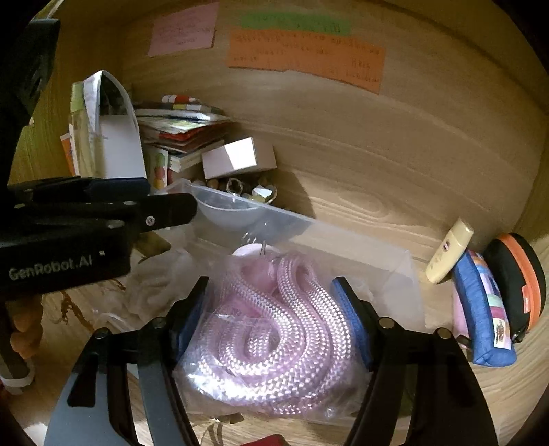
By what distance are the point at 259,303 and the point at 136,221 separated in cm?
7.1

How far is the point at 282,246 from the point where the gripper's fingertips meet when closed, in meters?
0.10

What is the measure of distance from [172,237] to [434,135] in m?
0.34

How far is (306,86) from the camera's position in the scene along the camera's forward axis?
0.727 ft

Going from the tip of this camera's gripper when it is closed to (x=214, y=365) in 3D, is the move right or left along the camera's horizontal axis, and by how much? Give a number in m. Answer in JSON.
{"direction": "left", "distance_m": 0.023}

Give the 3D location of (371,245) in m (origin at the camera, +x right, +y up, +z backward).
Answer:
(0.094, -0.016, -0.184)

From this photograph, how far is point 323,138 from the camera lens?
0.25m

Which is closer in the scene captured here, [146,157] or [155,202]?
[155,202]

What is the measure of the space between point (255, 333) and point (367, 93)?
27.0 centimetres

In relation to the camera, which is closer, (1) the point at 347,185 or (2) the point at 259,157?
(2) the point at 259,157

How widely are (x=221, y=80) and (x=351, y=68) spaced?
0.18 metres

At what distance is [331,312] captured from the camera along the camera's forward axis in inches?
3.50

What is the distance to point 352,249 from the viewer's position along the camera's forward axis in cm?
19.3

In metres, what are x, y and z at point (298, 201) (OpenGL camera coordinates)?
(0.040, 0.039, -0.311)

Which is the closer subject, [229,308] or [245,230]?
[229,308]

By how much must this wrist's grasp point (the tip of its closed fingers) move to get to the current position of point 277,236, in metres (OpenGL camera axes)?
(0.006, 0.028, -0.089)

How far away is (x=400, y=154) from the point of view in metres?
0.22

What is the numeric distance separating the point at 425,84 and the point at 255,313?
299mm

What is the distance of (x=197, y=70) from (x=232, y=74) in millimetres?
65

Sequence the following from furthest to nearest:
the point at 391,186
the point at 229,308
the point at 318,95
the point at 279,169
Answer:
the point at 279,169, the point at 391,186, the point at 318,95, the point at 229,308

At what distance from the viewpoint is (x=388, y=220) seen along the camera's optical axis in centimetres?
27.6

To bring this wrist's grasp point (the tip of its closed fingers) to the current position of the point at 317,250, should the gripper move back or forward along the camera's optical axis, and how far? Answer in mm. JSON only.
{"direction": "forward", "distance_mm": 79}

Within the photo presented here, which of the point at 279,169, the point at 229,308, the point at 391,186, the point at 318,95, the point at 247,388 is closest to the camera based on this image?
the point at 247,388

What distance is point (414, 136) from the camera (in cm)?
20.5

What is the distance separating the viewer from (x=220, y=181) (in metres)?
0.25

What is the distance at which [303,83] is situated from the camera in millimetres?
220

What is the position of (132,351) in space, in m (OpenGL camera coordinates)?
(-0.055, -0.049, -0.060)
